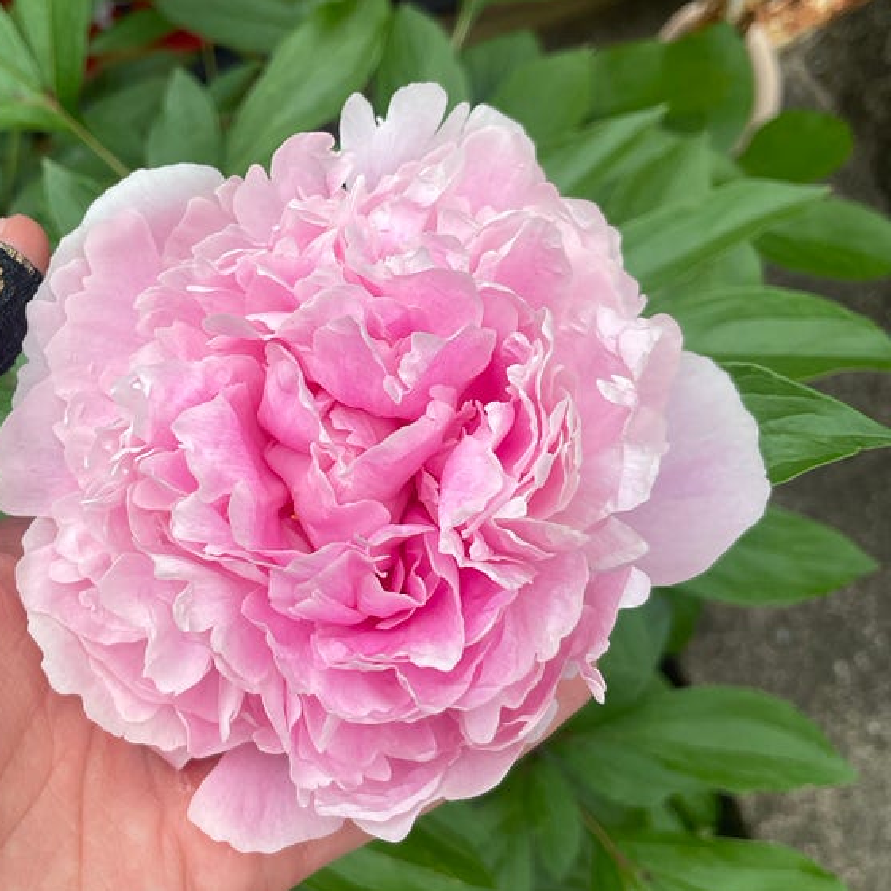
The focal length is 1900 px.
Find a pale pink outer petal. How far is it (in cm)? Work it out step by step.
Pixel: (701, 477)
Endpoints: (672, 585), (720, 369)
Size in the image = √((720 − 672)² + (585 − 369)²) = 221 px
True size ≈ 3.9 cm
Distance from the camera = focal length × true size / size in the image = 1900 × 3.9 / 221 = 33.5 cm
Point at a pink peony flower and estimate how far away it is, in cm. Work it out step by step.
Pixel: (356, 466)
Endpoints: (57, 688), (617, 256)
Size in the image = √((617 − 57)² + (688 − 256)²) = 707 px
True size ≈ 12.2 cm
Distance from the camera = focal length × true size / size in the image = 1900 × 12.2 / 707 = 32.8 cm
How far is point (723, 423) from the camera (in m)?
0.34
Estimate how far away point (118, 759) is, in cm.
39.6
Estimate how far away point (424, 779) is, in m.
0.33
